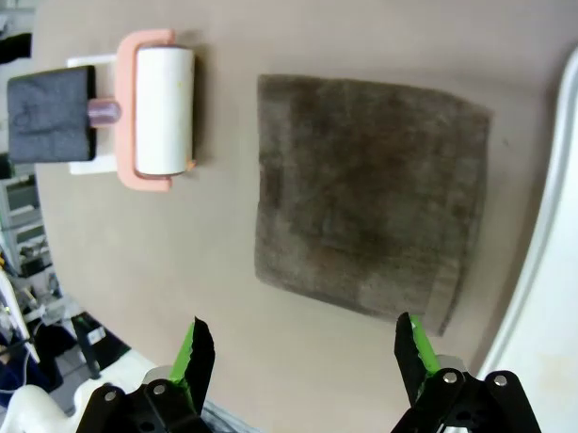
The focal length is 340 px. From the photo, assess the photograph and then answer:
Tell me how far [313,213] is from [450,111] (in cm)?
11.9

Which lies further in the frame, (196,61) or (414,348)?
(196,61)

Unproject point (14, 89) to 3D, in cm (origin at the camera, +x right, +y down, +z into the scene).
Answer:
(-24.3, -11.4, 22.0)

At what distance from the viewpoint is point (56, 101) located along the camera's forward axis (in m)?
0.232

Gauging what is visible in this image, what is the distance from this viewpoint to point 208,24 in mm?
264

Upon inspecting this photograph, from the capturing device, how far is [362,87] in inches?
8.08

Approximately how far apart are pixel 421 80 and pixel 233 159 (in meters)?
0.165

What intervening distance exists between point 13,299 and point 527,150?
2270mm

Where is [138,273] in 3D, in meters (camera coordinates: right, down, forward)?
(-0.198, 0.074, 0.421)

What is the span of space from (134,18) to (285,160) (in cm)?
25.1

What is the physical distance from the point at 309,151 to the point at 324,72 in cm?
5.8

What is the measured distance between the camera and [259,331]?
330 mm

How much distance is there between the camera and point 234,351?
1.184 ft

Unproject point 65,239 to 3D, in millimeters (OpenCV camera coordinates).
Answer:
(-410, 40, 538)

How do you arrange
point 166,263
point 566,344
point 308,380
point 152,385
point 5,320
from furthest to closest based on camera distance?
point 5,320 > point 166,263 > point 308,380 > point 566,344 > point 152,385

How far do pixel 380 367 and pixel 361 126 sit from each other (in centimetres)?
19.7

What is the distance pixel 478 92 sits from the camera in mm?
180

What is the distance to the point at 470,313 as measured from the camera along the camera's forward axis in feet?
0.711

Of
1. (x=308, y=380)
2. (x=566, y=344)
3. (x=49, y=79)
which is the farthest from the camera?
(x=308, y=380)

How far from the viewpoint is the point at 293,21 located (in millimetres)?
227

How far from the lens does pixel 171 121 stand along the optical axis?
25.6cm

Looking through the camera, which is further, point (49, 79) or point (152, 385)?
point (49, 79)
